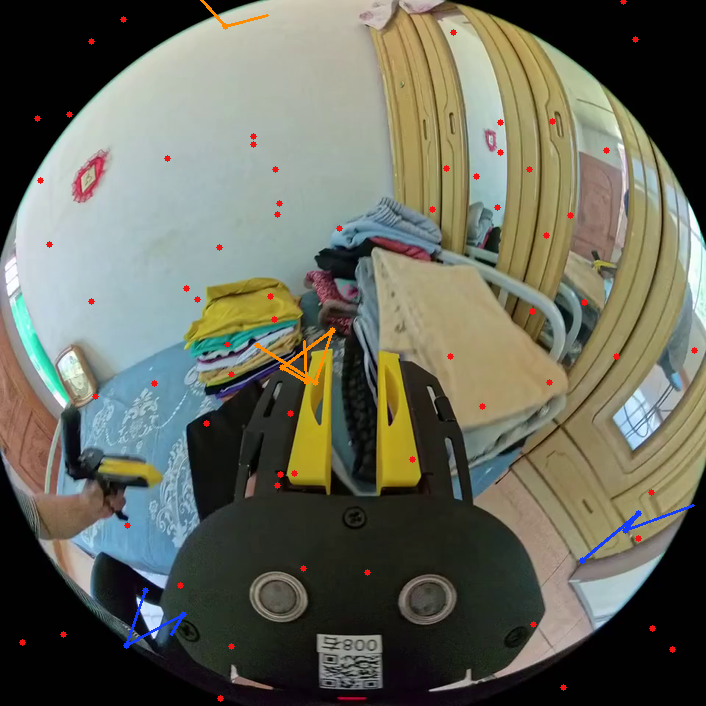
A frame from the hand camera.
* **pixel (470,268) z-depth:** 31.1cm
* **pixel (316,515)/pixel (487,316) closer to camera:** Pixel (316,515)
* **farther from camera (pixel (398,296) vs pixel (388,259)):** Pixel (388,259)
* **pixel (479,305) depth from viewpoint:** 27.2cm
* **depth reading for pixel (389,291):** 24.9cm
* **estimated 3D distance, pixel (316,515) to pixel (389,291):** 24.6cm
